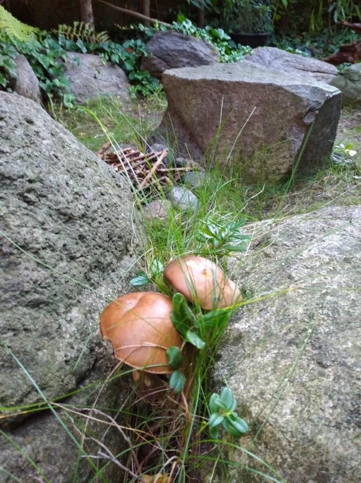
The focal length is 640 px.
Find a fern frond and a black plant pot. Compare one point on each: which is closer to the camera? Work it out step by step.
Fern frond: at (81, 33), depth ~ 340.2 cm
Black plant pot: at (251, 38), depth ~ 413.8 cm
Compare the depths: 340.2 < 413.8
Answer: fern frond
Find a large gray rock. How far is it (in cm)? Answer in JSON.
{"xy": [254, 117], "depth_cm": 220.3}
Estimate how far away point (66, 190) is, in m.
1.552
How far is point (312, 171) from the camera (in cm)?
224.3
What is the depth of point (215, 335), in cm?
148.7
